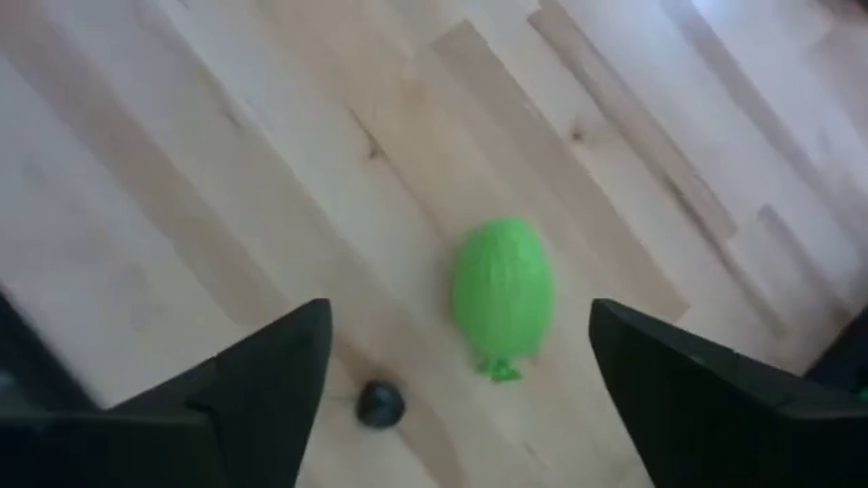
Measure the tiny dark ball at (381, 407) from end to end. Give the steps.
Real span: about 2.3 cm
Edge pixels: (381, 380), (381, 429)
Span in pixels = 429 - 380 = 49 px
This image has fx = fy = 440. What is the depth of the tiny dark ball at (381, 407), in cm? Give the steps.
Depth = focal length * real span / span in pixels = 440 * 2.3 / 49 = 20.7 cm
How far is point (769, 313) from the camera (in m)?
0.276
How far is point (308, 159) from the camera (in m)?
0.241
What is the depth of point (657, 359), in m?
0.082
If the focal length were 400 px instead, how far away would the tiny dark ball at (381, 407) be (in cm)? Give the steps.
Depth = focal length * real span / span in pixels = 400 * 2.3 / 49 = 18.8 cm
